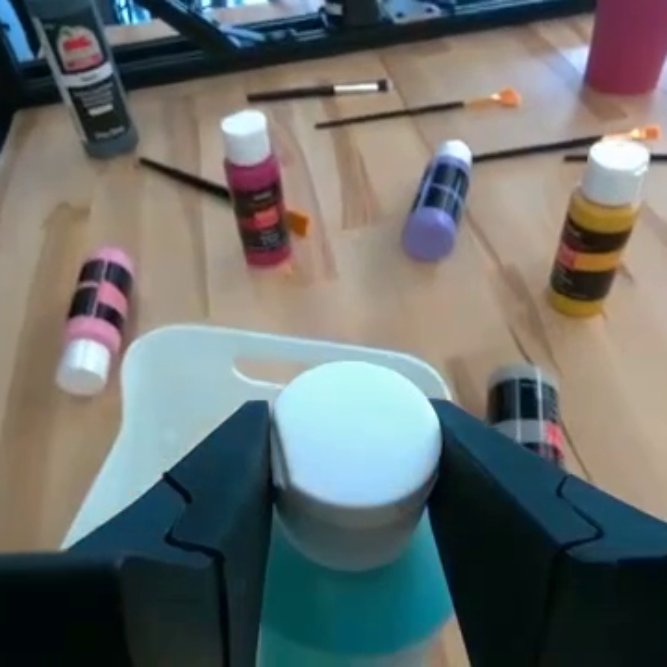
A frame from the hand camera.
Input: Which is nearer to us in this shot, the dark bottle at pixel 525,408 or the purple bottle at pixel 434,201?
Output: Looks like the dark bottle.
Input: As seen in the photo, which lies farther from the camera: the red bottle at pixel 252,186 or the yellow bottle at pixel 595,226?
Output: The red bottle is the more distant one.
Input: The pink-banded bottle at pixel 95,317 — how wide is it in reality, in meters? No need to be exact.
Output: I'd say 0.04 m.
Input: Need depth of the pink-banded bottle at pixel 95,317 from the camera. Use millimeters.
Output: 349 mm.
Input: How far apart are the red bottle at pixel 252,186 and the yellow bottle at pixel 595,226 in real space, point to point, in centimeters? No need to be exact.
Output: The distance is about 19 cm.
